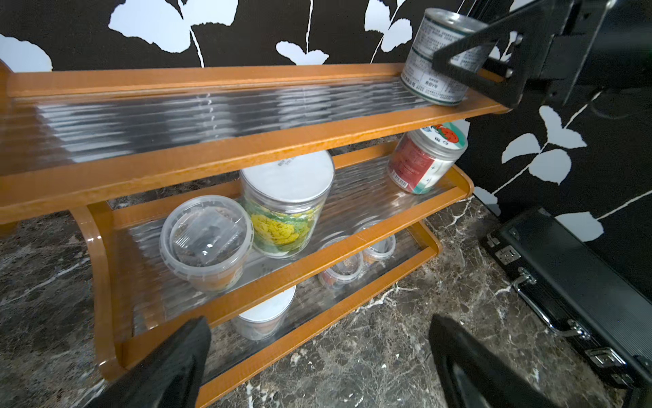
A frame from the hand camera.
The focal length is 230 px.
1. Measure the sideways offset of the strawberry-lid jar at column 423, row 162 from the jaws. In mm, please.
145 mm right
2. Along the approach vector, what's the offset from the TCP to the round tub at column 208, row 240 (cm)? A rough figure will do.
About 9 cm
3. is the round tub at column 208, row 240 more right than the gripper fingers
No
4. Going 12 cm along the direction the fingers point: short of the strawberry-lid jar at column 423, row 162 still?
Yes
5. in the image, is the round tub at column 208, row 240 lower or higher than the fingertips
Higher
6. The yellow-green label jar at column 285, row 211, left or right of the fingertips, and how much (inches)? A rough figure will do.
1 in left
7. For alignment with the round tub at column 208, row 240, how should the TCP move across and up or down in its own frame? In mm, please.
90 mm left, then 23 mm down
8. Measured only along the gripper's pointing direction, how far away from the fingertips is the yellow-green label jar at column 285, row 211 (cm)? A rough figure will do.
About 10 cm
